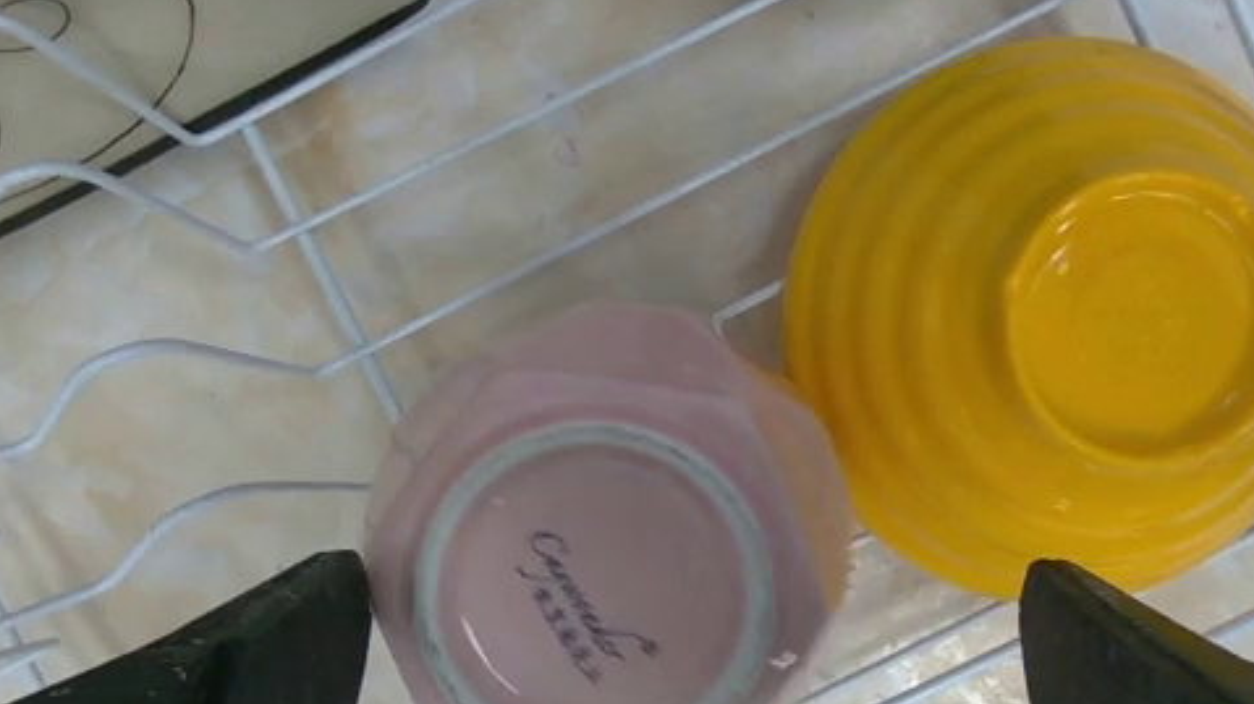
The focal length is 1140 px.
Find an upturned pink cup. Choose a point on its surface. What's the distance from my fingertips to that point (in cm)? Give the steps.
Where the fingertips would meet: at (686, 592), depth ≈ 14.9 cm
Upturned pink cup: at (606, 605), depth ≈ 14.4 cm
Forward = object depth - fingertip depth = 14.4 - 14.9 = -0.5 cm
Right of the fingertips ≈ -1.0 cm
Down from the fingertips ≈ 0.1 cm
Distance = √(forward² + right² + down²) = √((-0.5)² + (-1.0)² + 0.1²) = 1.1 cm
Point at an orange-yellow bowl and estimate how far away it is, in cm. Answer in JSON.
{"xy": [1061, 317], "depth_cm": 20.9}
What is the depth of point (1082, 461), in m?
0.214
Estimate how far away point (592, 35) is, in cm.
27.6
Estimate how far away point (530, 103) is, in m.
0.278
